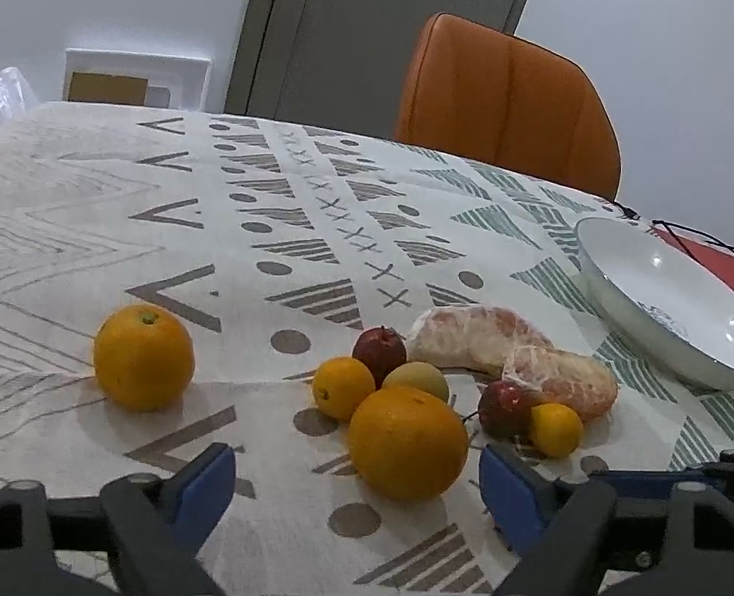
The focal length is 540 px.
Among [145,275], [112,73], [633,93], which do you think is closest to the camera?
[145,275]

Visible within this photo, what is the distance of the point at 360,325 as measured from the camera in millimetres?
267

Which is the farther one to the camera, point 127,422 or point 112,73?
point 112,73

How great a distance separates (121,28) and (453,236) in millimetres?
1469

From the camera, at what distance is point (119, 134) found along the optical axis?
0.388 m

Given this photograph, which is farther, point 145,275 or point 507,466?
point 145,275

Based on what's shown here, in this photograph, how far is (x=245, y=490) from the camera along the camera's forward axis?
171 mm

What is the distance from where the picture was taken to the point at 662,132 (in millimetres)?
1130

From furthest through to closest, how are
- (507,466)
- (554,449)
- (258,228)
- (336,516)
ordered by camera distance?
1. (258,228)
2. (554,449)
3. (336,516)
4. (507,466)

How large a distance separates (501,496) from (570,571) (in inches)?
2.49

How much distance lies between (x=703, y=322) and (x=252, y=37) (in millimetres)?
1510

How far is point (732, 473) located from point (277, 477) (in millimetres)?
181

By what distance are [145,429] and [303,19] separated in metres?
1.614

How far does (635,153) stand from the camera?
1216mm

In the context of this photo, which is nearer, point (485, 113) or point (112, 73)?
point (485, 113)

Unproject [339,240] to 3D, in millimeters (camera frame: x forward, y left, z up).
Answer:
(326, 17, 35)

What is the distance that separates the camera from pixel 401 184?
0.444m

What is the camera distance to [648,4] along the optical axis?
113.2cm

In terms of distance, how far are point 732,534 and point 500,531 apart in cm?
12.9

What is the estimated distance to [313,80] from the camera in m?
1.629

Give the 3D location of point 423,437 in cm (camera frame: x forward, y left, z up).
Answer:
(17.5, -1.9, -4.6)

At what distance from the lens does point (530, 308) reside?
0.329 m

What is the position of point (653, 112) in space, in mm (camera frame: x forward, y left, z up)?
(1154, -713, 472)
